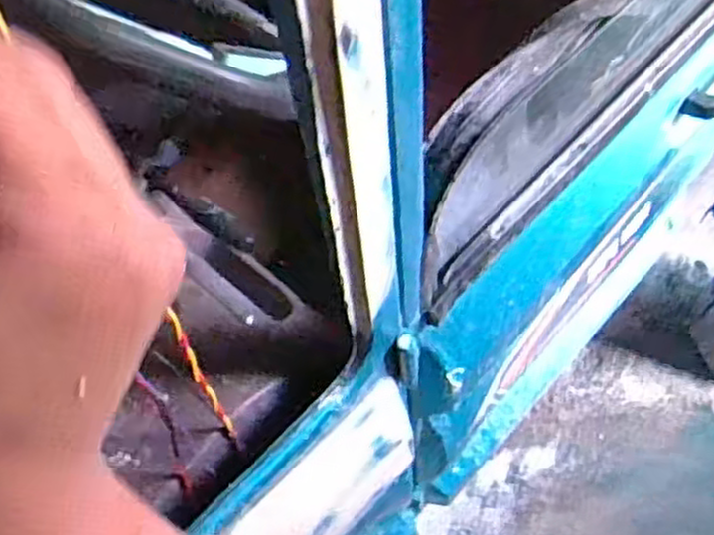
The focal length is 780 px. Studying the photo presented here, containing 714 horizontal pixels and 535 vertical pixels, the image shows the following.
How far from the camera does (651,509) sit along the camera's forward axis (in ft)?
5.25

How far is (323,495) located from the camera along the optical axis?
0.70 m

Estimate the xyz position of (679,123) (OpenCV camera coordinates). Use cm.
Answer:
(37.0, -16.2, 88.5)

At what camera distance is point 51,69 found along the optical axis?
0.20 metres

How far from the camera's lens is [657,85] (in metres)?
0.80

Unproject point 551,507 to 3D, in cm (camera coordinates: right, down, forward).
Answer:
(41.5, 51.4, 159.9)

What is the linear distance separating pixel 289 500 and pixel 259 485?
0.07m

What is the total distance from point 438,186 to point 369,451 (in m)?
0.29

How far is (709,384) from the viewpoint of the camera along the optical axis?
1662 mm

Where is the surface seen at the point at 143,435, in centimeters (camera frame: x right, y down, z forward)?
(-16.4, 13.2, 61.3)

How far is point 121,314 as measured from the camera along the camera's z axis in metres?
0.18

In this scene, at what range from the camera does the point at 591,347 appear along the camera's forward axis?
1.72 metres

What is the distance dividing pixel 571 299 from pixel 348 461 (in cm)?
46.8

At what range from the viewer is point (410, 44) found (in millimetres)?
404

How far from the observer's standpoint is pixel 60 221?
0.563 ft

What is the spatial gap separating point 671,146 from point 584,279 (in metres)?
0.21

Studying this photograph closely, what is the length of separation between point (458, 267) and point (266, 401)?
0.20 m
